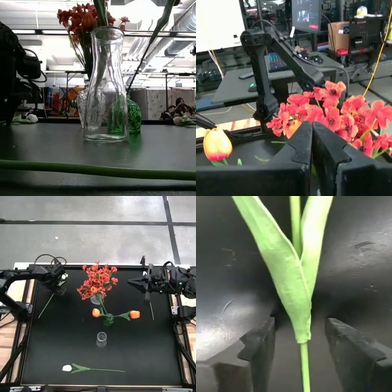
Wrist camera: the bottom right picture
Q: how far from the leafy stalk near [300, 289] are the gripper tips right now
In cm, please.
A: About 2.9 centimetres
